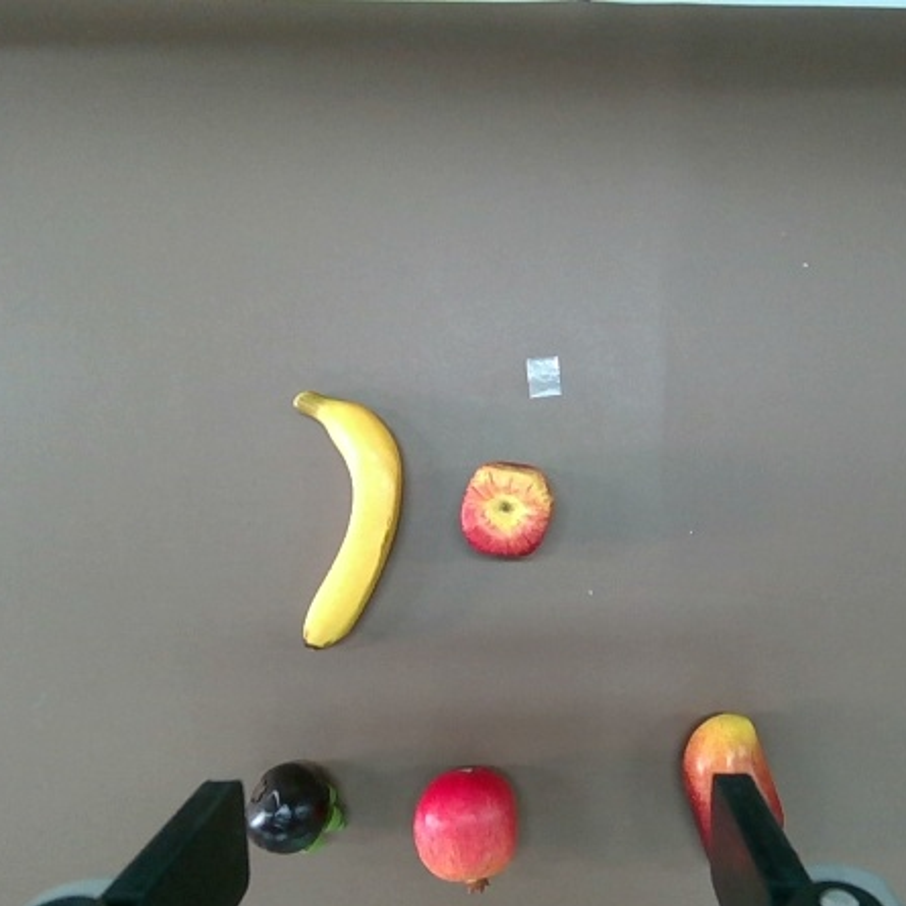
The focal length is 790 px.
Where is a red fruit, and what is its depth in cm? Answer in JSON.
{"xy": [467, 815], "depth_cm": 55.1}
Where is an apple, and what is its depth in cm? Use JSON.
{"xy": [507, 507], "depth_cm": 54.5}
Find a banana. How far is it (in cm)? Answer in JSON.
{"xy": [367, 446], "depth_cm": 57.3}
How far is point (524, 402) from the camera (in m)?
0.602
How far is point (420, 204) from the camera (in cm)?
59.5
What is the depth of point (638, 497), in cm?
60.5
